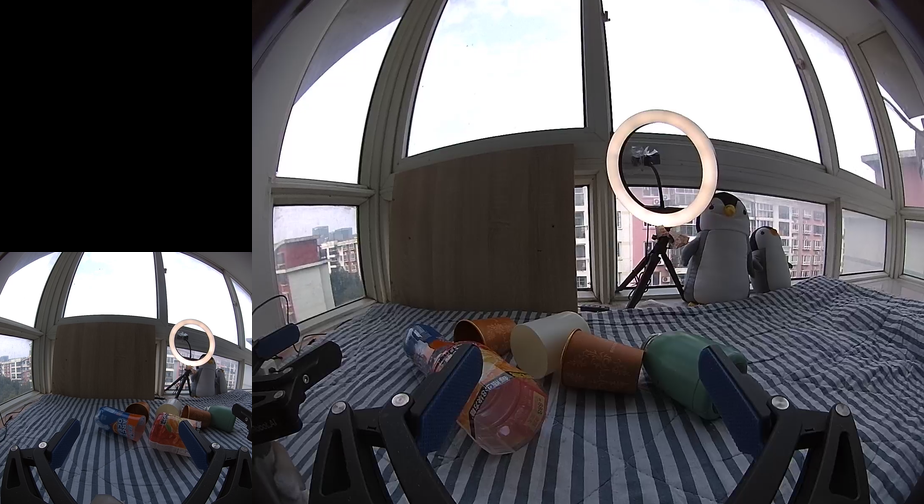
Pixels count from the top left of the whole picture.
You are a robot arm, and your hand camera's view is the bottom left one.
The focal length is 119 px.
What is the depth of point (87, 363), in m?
0.564
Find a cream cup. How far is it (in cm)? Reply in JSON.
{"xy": [168, 408], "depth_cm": 32.6}
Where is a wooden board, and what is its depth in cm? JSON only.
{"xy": [104, 360], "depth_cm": 57.3}
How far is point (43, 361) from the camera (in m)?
0.571
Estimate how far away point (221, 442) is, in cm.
22.1
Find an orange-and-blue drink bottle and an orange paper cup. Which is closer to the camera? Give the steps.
Orange-and-blue drink bottle: at (121, 424), depth ~ 26.5 cm
Orange paper cup: at (197, 417), depth ~ 29.4 cm
Compare the depths: 26.5 < 29.4
Closer to the camera: orange-and-blue drink bottle
